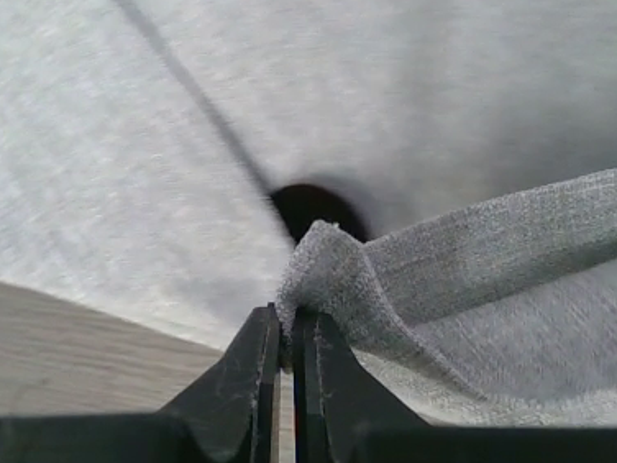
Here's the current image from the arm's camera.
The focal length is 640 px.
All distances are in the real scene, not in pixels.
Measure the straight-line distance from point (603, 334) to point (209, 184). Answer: 5.7 inches
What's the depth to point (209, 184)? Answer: 9.4 inches
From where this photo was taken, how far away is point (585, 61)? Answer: 7.5 inches
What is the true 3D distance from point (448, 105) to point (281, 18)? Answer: 2.6 inches
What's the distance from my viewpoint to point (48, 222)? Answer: 10.8 inches
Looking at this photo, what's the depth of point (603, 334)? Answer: 6.1 inches
